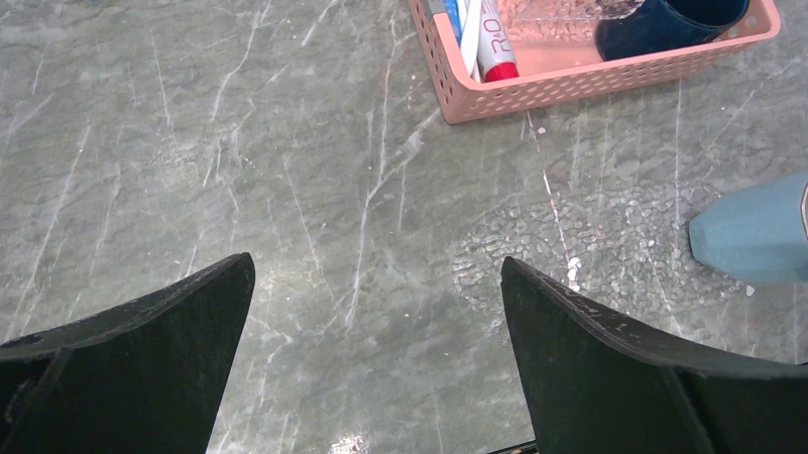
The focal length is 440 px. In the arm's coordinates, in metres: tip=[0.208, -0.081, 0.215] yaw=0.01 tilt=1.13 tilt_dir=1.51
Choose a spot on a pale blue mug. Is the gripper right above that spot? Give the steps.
Pale blue mug: at (755, 234)
Spot straight below the gripper: (343, 296)
Error right in the image ≈ 0.300 m
Error up in the image ≈ 0.048 m
Image right, in the arm's axes = (cos(yaw), sin(yaw)) = (cos(0.01), sin(0.01)) = (1.000, 0.010)
Image up, in the arm's axes = (-sin(yaw), cos(yaw)) = (-0.010, 1.000)
Move = error right * image right + error up * image up = 0.300 * (1.000, 0.010) + 0.048 * (-0.010, 1.000) = (0.300, 0.051) m
New position = tip + move = (0.208, -0.081) + (0.300, 0.051) = (0.508, -0.030) m
Distance to move = sqrt(0.300^2 + 0.051^2) = 0.304 m
Lined up (within 0.02 m)? 0.304 >= 0.02, so no
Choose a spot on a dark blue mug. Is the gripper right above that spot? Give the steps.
Dark blue mug: at (675, 30)
Spot straight below the gripper: (343, 296)
Error right in the image ≈ 0.254 m
Error up in the image ≈ 0.213 m
Image right, in the arm's axes = (cos(yaw), sin(yaw)) = (cos(0.01), sin(0.01)) = (1.000, 0.010)
Image up, in the arm's axes = (-sin(yaw), cos(yaw)) = (-0.010, 1.000)
Move = error right * image right + error up * image up = 0.254 * (1.000, 0.010) + 0.213 * (-0.010, 1.000) = (0.252, 0.216) m
New position = tip + move = (0.208, -0.081) + (0.252, 0.216) = (0.460, 0.135) m
Distance to move = sqrt(0.252^2 + 0.216^2) = 0.332 m
Lined up (within 0.02 m)? 0.332 >= 0.02, so no
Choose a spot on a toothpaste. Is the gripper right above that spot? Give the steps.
Toothpaste: at (496, 60)
Spot straight below the gripper: (343, 296)
Error right in the image ≈ 0.120 m
Error up in the image ≈ 0.201 m
Image right, in the arm's axes = (cos(yaw), sin(yaw)) = (cos(0.01), sin(0.01)) = (1.000, 0.010)
Image up, in the arm's axes = (-sin(yaw), cos(yaw)) = (-0.010, 1.000)
Move = error right * image right + error up * image up = 0.120 * (1.000, 0.010) + 0.201 * (-0.010, 1.000) = (0.118, 0.202) m
New position = tip + move = (0.208, -0.081) + (0.118, 0.202) = (0.326, 0.121) m
Distance to move = sqrt(0.118^2 + 0.202^2) = 0.234 m
Lined up (within 0.02 m)? 0.234 >= 0.02, so no
